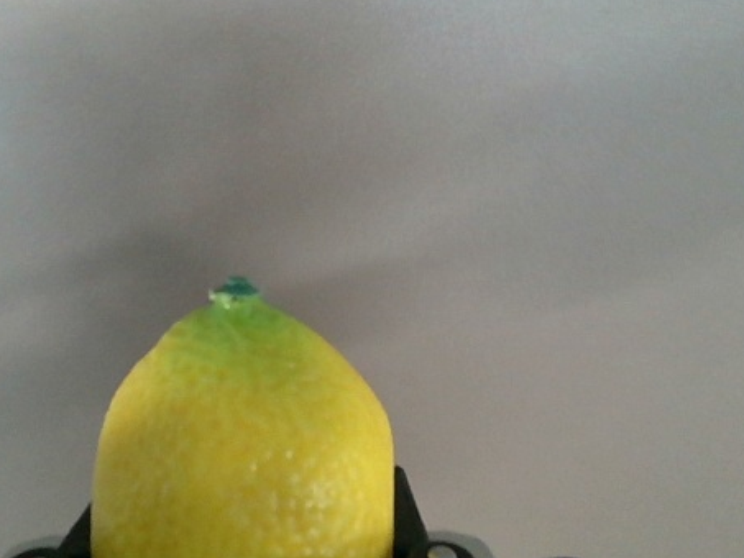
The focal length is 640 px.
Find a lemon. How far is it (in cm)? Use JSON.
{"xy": [242, 488], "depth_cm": 10.5}
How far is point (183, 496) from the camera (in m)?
0.11
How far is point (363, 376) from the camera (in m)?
0.28
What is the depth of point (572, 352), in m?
0.27
